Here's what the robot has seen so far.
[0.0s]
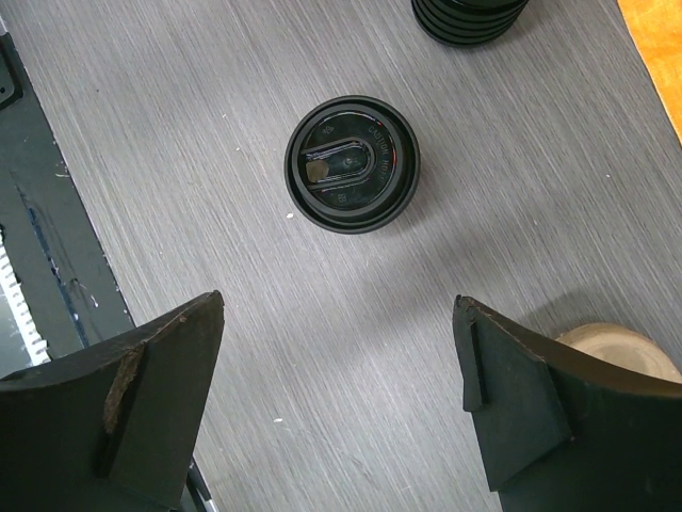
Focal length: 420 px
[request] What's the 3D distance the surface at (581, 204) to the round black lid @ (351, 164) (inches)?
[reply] roughly 7.7 inches
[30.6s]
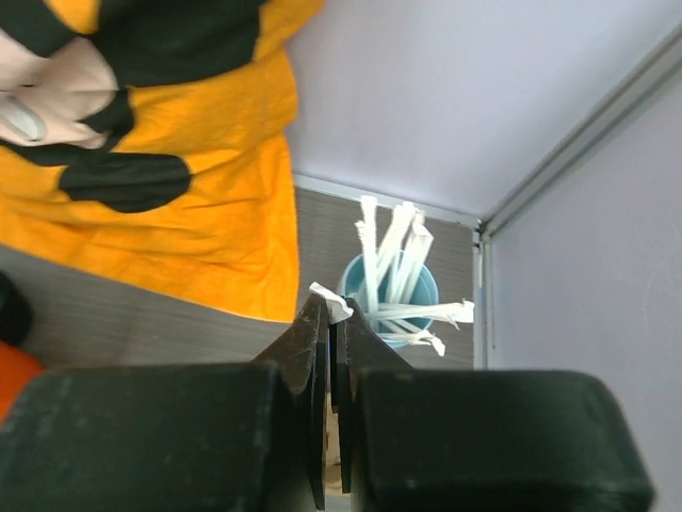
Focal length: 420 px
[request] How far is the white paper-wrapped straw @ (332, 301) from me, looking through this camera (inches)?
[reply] roughly 5.3 inches
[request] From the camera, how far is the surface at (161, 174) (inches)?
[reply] roughly 17.2 inches
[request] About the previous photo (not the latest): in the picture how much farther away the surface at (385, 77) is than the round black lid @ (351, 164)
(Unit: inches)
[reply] roughly 3.9 inches
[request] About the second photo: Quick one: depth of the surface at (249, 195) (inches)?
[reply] roughly 20.4 inches
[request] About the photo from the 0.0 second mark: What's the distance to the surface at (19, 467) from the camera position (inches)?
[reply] roughly 2.4 inches
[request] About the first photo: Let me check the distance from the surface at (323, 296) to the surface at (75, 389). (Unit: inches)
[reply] roughly 12.0 inches
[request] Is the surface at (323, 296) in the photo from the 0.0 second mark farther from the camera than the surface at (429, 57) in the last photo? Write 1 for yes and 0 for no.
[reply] 0
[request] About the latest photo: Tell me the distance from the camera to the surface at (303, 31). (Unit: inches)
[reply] roughly 17.8 inches
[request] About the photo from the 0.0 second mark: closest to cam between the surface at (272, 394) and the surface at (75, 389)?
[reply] the surface at (75, 389)
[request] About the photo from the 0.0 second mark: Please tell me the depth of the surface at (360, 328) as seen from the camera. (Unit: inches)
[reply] roughly 14.3 inches
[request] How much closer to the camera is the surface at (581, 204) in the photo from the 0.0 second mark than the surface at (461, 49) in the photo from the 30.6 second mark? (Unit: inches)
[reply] 4.9 inches
